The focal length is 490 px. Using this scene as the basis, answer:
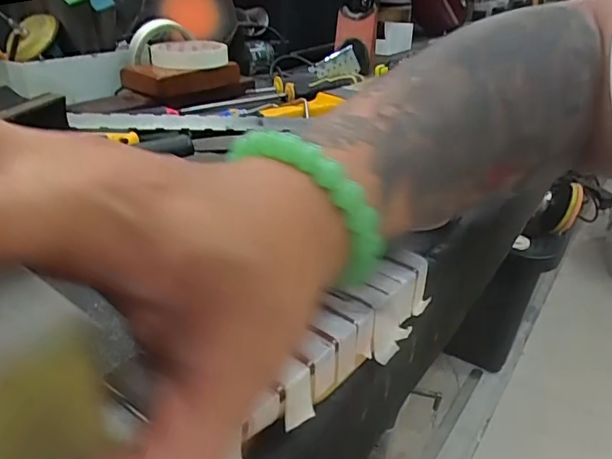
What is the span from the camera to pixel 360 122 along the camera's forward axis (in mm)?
194

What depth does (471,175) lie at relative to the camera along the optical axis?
22.0 cm

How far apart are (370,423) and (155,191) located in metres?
0.175

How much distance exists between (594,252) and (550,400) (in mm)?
528

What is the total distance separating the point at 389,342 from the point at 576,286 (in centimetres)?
152.1

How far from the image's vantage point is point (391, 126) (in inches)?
7.68

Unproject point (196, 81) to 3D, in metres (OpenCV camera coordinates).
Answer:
(-0.130, -0.177, 0.588)

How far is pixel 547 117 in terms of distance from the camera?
0.237 metres

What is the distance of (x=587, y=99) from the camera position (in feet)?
0.807

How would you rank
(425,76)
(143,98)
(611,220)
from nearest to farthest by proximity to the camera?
(425,76) < (143,98) < (611,220)

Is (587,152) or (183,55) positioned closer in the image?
(587,152)

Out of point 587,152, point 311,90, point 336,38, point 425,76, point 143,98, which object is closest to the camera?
point 425,76

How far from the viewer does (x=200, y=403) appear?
0.116 metres

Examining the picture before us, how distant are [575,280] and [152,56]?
1.388 m

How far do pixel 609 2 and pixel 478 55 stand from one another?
96 millimetres

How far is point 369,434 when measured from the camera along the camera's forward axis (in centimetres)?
24.3

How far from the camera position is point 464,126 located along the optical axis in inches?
8.32

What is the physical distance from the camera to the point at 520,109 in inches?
9.06

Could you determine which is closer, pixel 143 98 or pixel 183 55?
pixel 143 98

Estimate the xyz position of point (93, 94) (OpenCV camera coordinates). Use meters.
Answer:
(-0.260, -0.165, 0.602)

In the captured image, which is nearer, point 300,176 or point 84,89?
point 300,176

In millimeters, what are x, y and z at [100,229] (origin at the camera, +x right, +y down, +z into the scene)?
(-45, 0, 108)

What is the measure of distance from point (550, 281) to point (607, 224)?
8.81 inches
